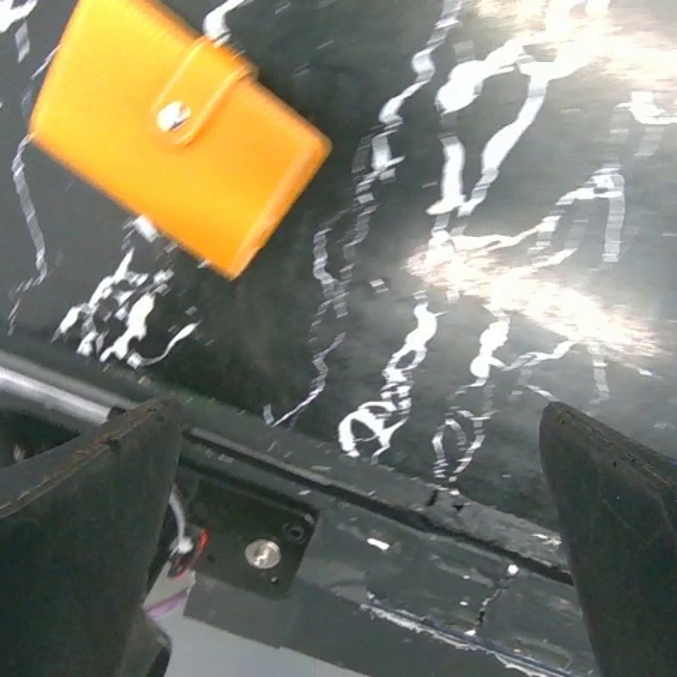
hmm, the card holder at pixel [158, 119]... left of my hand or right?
left
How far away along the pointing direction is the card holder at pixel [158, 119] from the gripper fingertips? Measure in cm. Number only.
14
